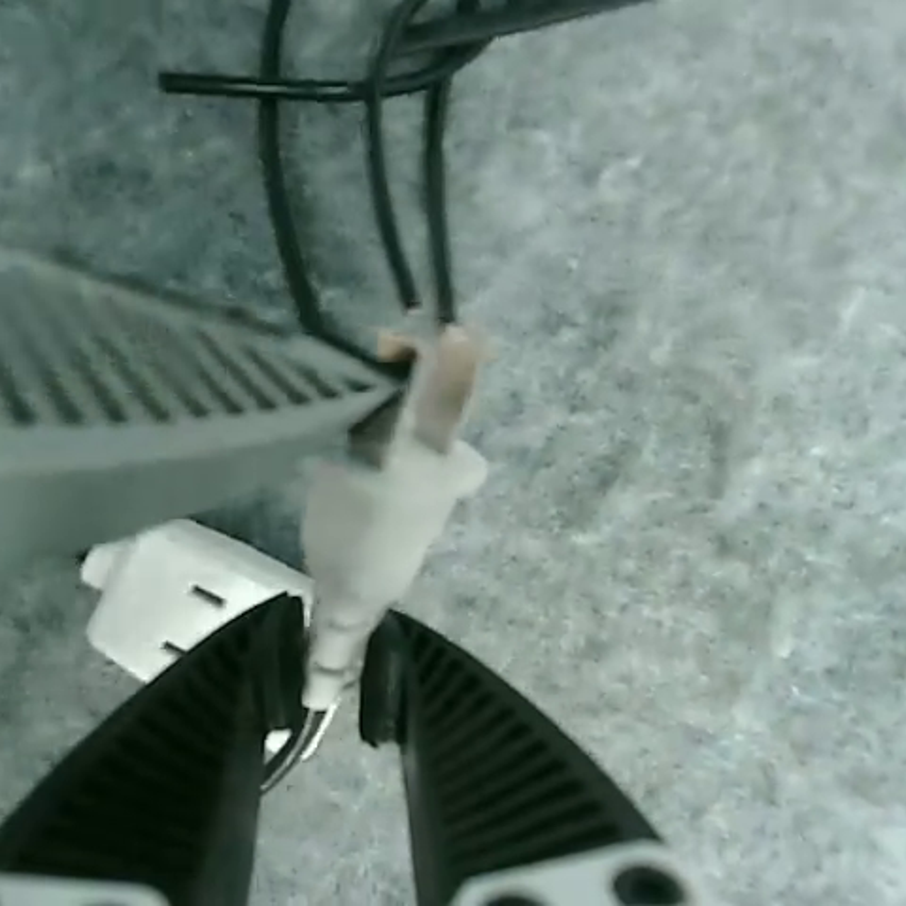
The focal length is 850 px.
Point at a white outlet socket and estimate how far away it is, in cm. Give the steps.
Position in the image: (174, 593)
Opposite edges: (87, 626), (271, 558)
Size in the image = √((271 − 87)² + (626 − 558)²) = 196 px
True size ≈ 3.6 cm
Distance from the camera = focal length × true size ÷ size in the image = 850 × 3.6 ÷ 196 = 15.6 cm
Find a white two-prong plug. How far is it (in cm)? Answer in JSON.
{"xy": [384, 495], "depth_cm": 9.9}
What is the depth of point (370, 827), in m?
0.178
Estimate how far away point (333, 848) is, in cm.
17.8
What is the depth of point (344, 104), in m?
0.175
